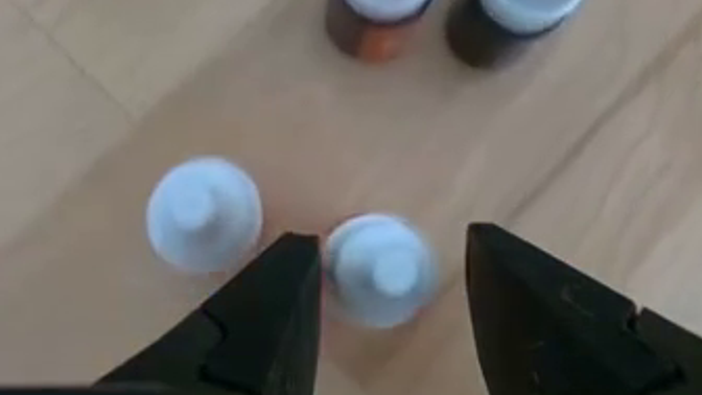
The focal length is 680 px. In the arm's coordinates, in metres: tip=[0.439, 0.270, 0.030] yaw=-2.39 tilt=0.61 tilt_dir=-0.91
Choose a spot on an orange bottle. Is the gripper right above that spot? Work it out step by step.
Orange bottle: pixel (381, 272)
Spot straight below the gripper: (390, 252)
Offset right in the picture ≈ -0.001 m
Offset up in the picture ≈ -0.003 m
Picture right, in the arm's axes = (cos(yaw), sin(yaw)) = (cos(-2.39), sin(-2.39)) = (-0.731, -0.683)
Picture up, in the arm's axes = (-sin(yaw), cos(yaw)) = (0.683, -0.731)
Move = offset right · picture right + offset up · picture up = -0.001 · (-0.731, -0.683) + (-0.003) · (0.683, -0.731) = (-0.001, 0.003) m
New position = tip + move = (0.439, 0.270) + (-0.001, 0.003) = (0.438, 0.273) m
Distance to move = √((-0.001)² + 0.003²) = 0.003 m
Lined up (within 0.02 m)? 0.003 < 0.02, so yes
